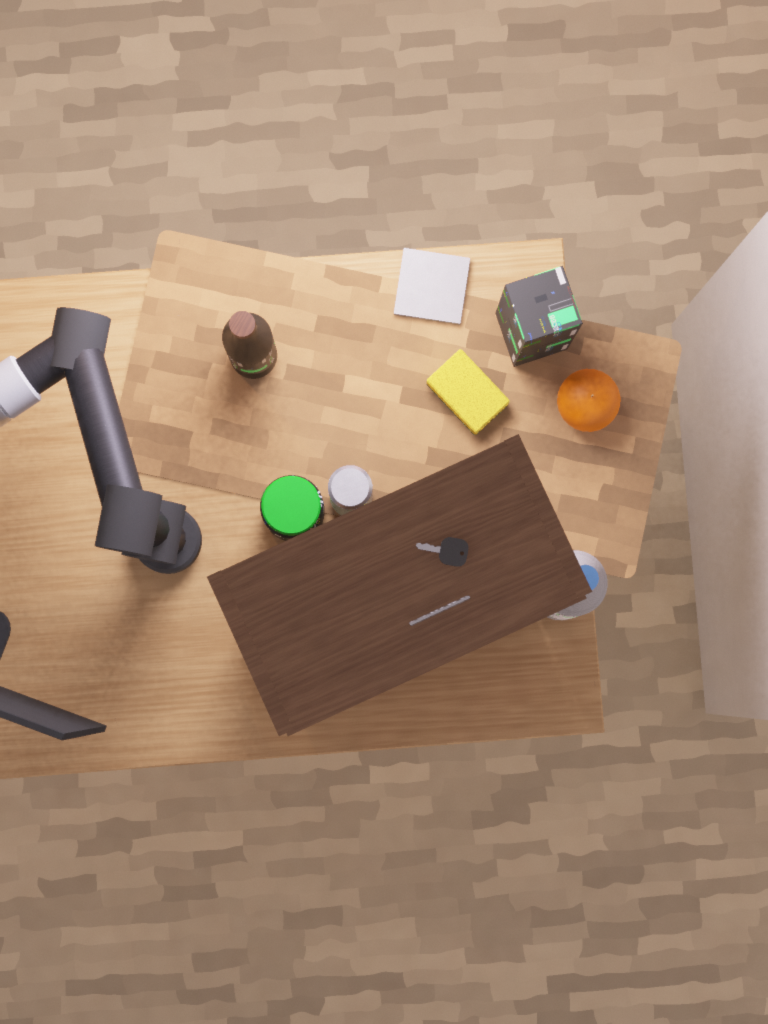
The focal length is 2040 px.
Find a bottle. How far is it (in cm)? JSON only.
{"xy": [249, 345], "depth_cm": 240.0}
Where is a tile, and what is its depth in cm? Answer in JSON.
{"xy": [431, 286], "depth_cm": 257.4}
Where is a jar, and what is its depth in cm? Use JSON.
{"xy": [291, 506], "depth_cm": 246.6}
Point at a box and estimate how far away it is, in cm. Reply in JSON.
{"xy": [538, 316], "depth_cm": 238.8}
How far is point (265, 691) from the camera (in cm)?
189.0
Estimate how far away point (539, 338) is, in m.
2.392
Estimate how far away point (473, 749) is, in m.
3.345
